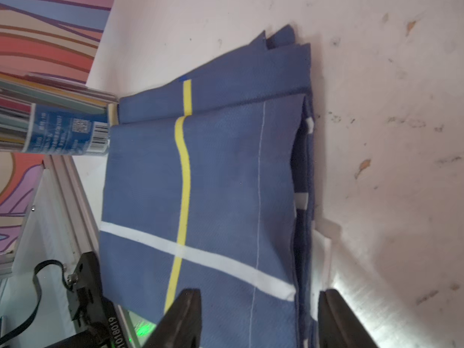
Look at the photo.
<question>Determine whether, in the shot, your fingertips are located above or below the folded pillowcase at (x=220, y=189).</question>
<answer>Below</answer>
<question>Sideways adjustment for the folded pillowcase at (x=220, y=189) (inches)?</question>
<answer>1.2 in to the left</answer>
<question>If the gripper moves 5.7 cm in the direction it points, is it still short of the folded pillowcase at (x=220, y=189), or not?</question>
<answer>Yes</answer>
